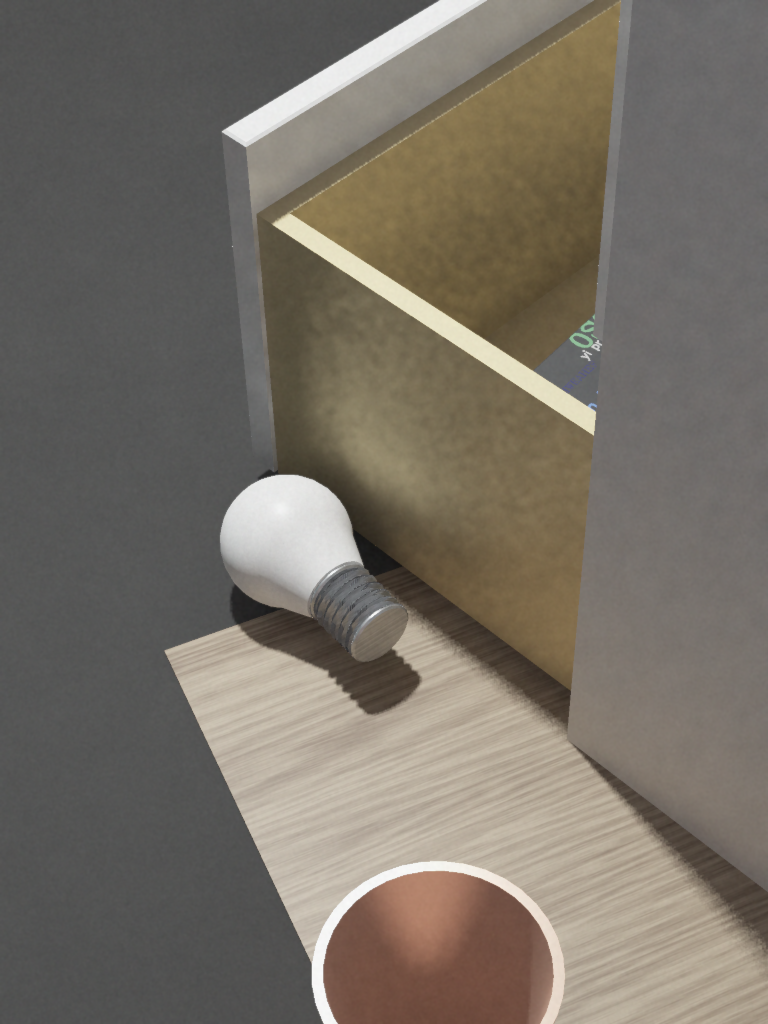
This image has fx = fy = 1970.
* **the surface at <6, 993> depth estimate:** 62.6 cm
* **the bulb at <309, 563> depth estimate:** 69.2 cm
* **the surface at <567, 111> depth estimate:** 76.2 cm
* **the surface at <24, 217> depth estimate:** 88.2 cm
